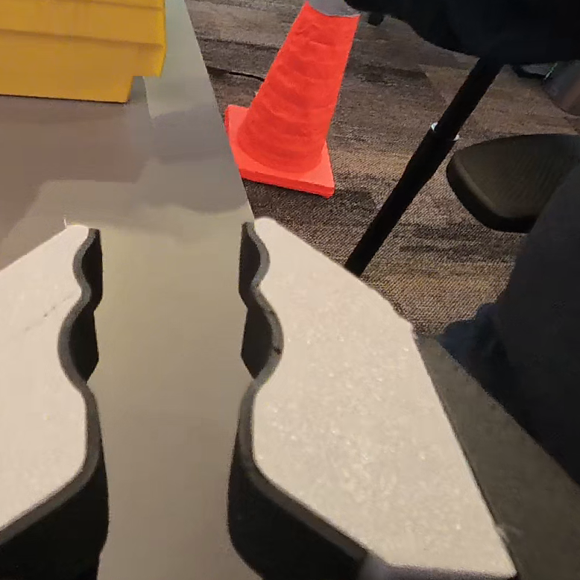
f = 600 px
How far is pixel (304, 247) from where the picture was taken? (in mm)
116 mm
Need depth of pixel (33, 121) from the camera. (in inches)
14.7 in
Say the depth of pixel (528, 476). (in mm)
79 mm
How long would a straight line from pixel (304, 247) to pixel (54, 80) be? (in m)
0.340 m
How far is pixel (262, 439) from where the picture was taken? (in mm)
77 mm
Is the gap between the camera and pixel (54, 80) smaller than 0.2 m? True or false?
False
